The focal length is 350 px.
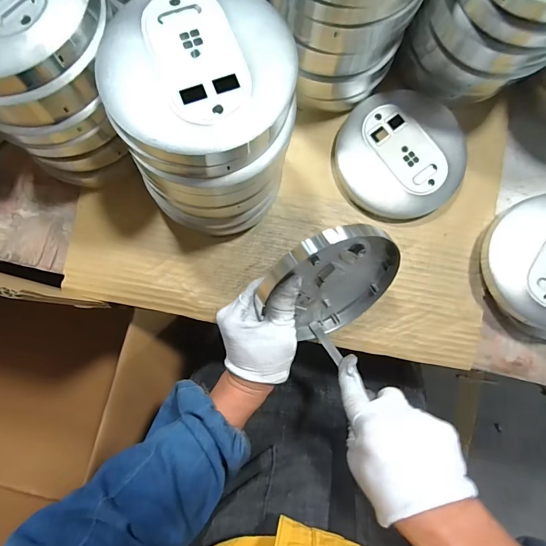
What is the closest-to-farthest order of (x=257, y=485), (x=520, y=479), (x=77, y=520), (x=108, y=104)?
(x=108, y=104) → (x=77, y=520) → (x=257, y=485) → (x=520, y=479)

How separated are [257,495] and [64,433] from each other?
36.23 inches

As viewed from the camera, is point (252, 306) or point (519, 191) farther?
point (519, 191)

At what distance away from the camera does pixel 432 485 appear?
10.15 inches

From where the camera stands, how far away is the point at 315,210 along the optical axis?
387 millimetres

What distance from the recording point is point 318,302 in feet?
1.18

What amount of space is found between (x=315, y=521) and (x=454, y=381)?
908 mm

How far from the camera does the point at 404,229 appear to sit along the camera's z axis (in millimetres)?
395

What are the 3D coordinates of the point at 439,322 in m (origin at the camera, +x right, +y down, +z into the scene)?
(0.176, 0.053, 0.384)

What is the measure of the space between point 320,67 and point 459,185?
0.620 feet

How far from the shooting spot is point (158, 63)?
9.25 inches

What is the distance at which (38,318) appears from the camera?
870 millimetres

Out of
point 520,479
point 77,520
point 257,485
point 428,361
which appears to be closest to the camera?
point 77,520

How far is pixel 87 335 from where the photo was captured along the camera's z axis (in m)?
0.99

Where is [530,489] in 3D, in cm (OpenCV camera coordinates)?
(74.0, 62.7, 102.8)

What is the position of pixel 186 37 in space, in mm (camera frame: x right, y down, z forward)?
(-59, -158, 242)

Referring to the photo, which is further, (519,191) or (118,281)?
(519,191)

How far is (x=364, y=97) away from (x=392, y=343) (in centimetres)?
26.4

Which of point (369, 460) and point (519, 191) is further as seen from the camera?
point (519, 191)

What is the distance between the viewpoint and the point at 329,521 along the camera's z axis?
0.32m

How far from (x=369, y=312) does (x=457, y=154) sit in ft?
0.61

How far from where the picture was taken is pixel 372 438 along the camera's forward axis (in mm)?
267

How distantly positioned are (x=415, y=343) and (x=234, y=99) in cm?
29.9
